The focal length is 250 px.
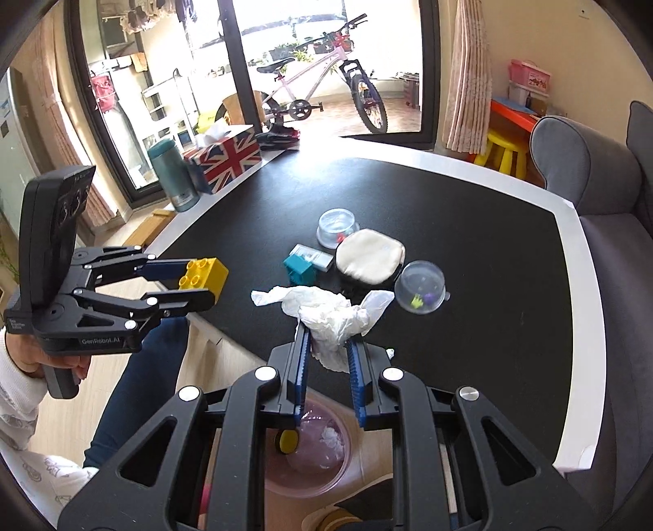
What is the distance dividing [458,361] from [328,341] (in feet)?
0.580

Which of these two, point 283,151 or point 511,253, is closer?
point 511,253

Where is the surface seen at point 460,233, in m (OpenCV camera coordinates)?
(0.197, -0.045, 0.328)

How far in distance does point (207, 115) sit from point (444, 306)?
10.201ft

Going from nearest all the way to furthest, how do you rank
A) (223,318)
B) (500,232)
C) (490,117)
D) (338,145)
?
(223,318)
(500,232)
(338,145)
(490,117)

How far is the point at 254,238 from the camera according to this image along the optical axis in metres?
0.373

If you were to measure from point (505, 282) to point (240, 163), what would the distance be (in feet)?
1.833

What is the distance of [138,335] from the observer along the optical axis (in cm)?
11.1

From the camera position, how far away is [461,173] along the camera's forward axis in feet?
1.432

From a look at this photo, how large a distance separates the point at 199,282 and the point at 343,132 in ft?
5.390

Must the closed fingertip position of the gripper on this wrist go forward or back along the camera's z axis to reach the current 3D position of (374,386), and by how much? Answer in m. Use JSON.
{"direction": "back", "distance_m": 0.053}

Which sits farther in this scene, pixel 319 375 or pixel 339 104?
pixel 339 104

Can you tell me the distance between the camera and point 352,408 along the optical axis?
202mm

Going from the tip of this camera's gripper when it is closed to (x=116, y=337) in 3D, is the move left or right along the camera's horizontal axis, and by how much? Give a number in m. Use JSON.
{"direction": "left", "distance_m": 0.119}

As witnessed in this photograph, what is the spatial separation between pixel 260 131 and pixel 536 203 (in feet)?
4.622

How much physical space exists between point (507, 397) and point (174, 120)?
3371 millimetres

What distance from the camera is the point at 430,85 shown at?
110.7cm

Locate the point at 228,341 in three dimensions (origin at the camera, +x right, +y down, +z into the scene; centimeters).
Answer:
(-11.3, 8.8, 26.6)

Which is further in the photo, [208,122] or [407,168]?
[208,122]

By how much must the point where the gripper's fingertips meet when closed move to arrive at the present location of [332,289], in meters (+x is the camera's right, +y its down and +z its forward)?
(0.007, -0.008, 0.165)

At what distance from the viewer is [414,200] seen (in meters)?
0.390

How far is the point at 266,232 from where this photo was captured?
37.8cm

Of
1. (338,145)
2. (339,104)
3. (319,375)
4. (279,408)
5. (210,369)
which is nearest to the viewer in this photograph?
(279,408)

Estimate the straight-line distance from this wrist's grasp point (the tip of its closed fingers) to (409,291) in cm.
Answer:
15.3

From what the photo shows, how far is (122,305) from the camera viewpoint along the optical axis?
117 mm

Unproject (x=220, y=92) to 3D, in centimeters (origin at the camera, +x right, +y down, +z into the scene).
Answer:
(-123.9, -202.6, 224.0)

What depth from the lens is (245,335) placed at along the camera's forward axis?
10.46 inches
